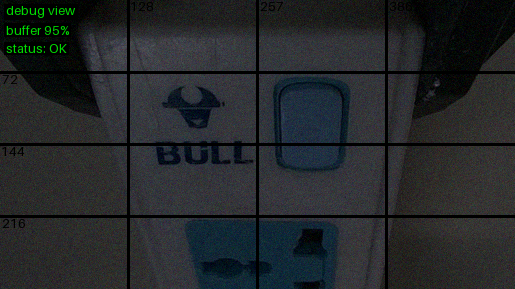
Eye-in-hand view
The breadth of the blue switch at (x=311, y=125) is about 0.013 m.
